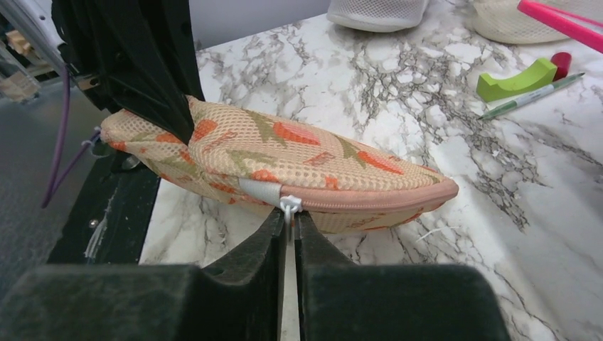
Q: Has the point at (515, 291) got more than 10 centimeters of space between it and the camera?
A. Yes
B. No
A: A.
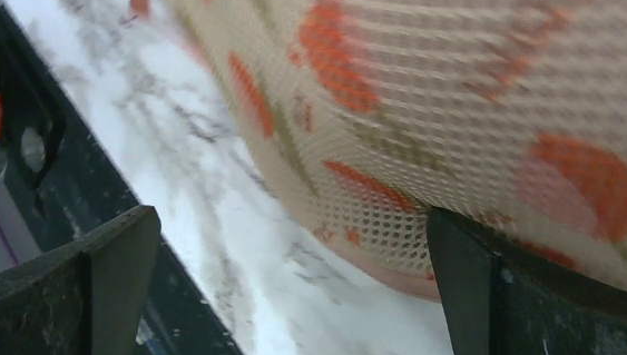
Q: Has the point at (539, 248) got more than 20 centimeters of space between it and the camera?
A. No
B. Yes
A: A.
